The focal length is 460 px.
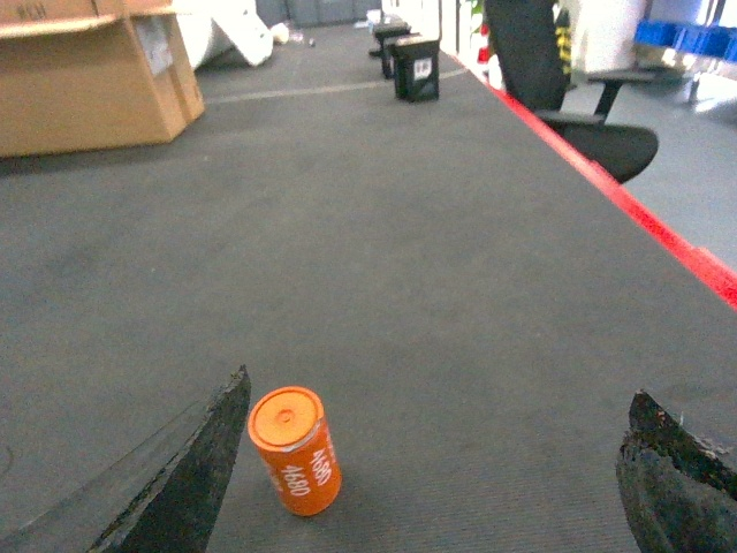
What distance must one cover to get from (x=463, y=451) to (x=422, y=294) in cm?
19.8

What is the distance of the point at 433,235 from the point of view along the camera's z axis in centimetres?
60.5

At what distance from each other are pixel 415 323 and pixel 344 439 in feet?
0.483

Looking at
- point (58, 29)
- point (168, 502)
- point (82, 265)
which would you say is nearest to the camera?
point (168, 502)

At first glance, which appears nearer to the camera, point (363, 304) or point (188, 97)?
point (363, 304)

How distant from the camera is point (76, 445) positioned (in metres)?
0.373

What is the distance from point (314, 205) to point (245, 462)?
0.445m

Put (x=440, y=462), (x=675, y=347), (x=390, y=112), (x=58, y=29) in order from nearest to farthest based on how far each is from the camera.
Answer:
(x=440, y=462)
(x=675, y=347)
(x=58, y=29)
(x=390, y=112)

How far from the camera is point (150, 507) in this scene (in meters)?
0.067

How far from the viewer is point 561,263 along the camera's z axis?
1.736ft

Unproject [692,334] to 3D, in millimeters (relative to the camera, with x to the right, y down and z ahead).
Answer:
(285, 42, 416)

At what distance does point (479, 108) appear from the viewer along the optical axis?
1.041m

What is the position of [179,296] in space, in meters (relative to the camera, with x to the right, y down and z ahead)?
(-0.230, 0.010, 0.537)

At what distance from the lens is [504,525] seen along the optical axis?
294 mm

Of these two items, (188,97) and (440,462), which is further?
(188,97)

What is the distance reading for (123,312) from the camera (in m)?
0.520

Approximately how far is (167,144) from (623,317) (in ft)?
3.199

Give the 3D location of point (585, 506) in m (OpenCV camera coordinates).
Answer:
(0.135, 0.142, 0.300)

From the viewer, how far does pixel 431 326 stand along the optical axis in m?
0.456

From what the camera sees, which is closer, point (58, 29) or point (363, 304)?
point (363, 304)

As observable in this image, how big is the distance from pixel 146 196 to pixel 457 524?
73.8 cm

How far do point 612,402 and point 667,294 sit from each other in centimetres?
17.1

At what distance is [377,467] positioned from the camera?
33.4 cm
